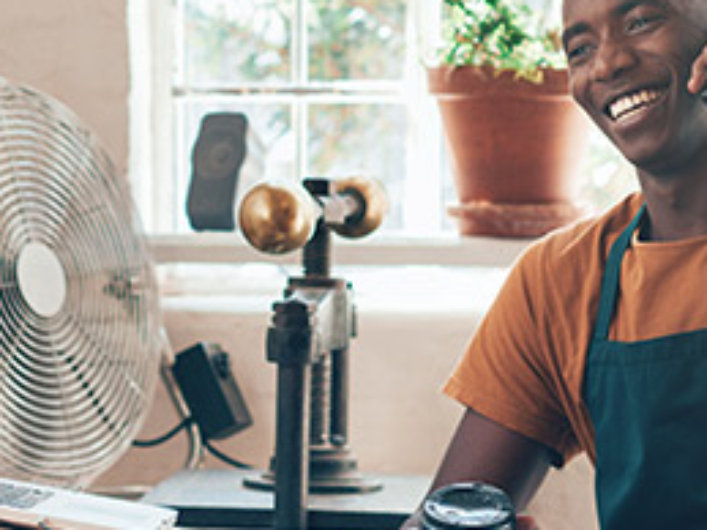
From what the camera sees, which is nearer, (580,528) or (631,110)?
(631,110)

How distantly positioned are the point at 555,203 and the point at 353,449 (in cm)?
48

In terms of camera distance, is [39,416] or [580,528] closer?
[39,416]

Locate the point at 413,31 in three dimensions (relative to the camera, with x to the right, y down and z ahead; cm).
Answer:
(10, -39, 280)

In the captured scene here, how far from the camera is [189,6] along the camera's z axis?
2.84 meters

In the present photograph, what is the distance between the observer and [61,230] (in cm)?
201

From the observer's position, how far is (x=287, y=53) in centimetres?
284

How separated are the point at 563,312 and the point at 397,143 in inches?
38.8

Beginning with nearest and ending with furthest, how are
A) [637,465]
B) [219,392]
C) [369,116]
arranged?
1. [637,465]
2. [219,392]
3. [369,116]

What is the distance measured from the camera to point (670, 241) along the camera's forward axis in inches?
73.8

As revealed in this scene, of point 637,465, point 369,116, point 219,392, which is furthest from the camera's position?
point 369,116

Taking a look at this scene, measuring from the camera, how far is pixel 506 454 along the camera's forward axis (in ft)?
6.24

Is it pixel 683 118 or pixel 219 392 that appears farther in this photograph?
pixel 219 392

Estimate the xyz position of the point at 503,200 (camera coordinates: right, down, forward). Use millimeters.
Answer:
(227, -97, 2543)

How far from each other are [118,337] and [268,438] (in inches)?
17.5

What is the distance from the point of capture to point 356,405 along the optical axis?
250 centimetres

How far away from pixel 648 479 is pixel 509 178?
86 centimetres

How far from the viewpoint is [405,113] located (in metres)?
2.83

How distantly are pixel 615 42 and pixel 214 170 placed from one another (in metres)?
1.04

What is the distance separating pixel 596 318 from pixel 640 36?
0.32 metres

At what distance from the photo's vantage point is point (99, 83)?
255cm

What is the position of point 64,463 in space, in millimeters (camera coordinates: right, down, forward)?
(-339, 232, 1979)

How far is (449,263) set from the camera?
8.29 feet
